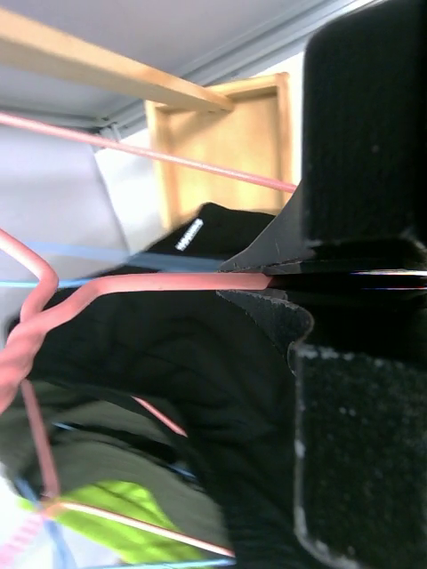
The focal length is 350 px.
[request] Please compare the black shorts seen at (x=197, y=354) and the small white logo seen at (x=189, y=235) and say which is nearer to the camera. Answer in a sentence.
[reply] For the black shorts seen at (x=197, y=354) versus the small white logo seen at (x=189, y=235), closer to the camera is the black shorts.
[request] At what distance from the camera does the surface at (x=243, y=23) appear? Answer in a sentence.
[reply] The distance from the camera to the surface at (x=243, y=23) is 19.6 inches.
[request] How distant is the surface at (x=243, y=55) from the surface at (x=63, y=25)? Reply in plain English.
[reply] Straight-line distance, the surface at (x=63, y=25) to the surface at (x=243, y=55): 11.8 inches.
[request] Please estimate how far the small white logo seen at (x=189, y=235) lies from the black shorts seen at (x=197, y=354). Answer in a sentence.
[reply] distance from the small white logo seen at (x=189, y=235) to the black shorts seen at (x=197, y=354) is roughly 9.2 inches
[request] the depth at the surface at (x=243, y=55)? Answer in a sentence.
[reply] The camera is separated from the surface at (x=243, y=55) by 21.9 inches.
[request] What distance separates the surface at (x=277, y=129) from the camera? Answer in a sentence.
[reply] Relative to the camera, the surface at (x=277, y=129) sits at a depth of 21.7 inches.
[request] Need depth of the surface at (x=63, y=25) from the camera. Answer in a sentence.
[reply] The distance from the camera to the surface at (x=63, y=25) is 14.1 inches.
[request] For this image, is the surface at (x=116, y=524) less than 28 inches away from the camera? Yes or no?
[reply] Yes.
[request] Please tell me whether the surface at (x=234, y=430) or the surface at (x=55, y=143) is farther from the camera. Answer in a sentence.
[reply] Of the surface at (x=234, y=430) and the surface at (x=55, y=143), the one sitting further away is the surface at (x=55, y=143).
